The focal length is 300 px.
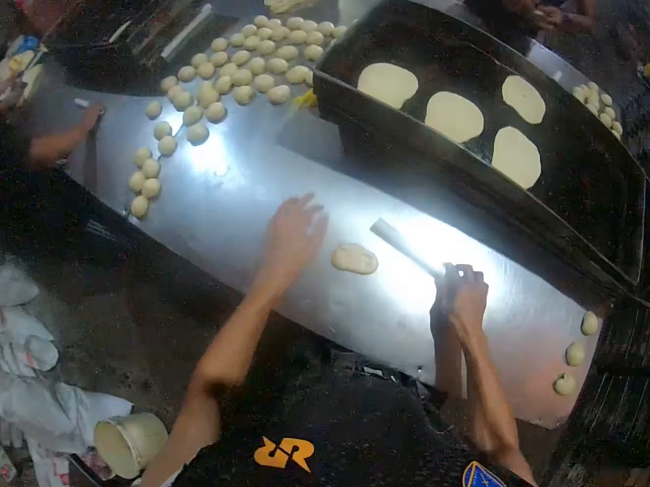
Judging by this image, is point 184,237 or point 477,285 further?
point 184,237

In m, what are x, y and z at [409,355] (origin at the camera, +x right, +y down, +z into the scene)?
(0.160, 0.216, 0.539)

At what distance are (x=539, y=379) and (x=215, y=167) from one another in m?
0.881

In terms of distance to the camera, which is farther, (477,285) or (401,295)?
(401,295)

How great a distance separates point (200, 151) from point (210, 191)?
11.9 centimetres

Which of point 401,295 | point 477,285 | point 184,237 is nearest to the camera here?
point 477,285

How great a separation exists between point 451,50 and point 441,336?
62.2cm

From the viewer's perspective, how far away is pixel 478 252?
1.910 ft

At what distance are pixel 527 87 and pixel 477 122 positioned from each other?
218 millimetres

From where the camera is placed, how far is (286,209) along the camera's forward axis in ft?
1.713

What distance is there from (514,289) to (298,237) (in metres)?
0.465

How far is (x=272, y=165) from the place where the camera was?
647mm

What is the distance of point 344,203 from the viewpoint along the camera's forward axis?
60.6 cm

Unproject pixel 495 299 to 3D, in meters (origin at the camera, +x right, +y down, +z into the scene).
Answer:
(0.357, 0.114, 0.556)

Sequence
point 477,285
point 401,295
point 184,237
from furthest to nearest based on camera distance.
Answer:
point 184,237
point 401,295
point 477,285

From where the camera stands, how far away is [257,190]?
2.084 feet

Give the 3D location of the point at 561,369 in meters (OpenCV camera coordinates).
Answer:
(0.539, 0.285, 0.490)

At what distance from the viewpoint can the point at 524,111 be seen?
497 mm

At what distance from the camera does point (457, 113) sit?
1.607 feet

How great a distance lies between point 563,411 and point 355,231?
0.666 metres

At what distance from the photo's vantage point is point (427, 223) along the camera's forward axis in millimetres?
594

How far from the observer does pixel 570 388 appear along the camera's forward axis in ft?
1.547
